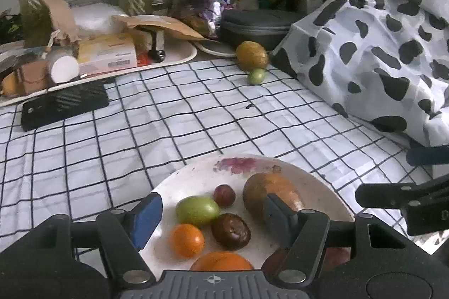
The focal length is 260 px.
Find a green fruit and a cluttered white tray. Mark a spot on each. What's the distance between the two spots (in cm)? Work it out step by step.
Green fruit: pixel (198, 211), depth ≈ 22.0 cm
Cluttered white tray: pixel (180, 51), depth ≈ 51.1 cm
Offset in the image plane ≈ 24.3 cm
Depth offset = 51.1 - 22.0 = 29.1 cm
Distance = √(offset in the image plane² + depth offset²) = √(24.3² + 29.1²) = 37.9 cm
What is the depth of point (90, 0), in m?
0.794
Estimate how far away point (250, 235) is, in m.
0.219
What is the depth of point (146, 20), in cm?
42.9
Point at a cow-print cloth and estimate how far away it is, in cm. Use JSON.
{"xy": [401, 48], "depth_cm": 45.3}
